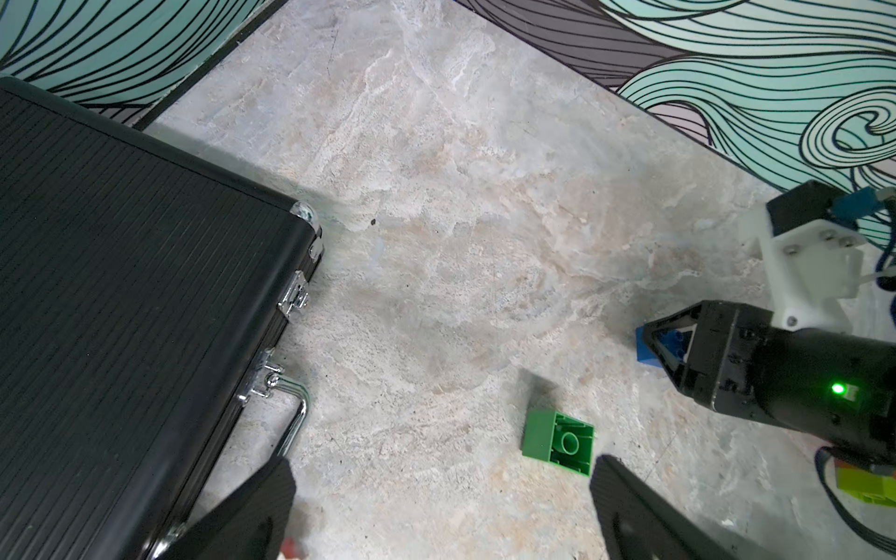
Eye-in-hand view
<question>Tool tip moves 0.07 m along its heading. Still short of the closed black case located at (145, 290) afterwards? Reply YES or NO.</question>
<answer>YES.</answer>
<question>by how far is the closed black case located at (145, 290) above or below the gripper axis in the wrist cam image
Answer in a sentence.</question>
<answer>Moving 0.009 m up aligns it.</answer>
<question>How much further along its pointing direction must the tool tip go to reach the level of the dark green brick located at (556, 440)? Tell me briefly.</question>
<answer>0.090 m or so.</answer>
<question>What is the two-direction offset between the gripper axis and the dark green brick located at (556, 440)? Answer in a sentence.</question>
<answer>Shift 0.081 m right and 0.105 m down.</answer>
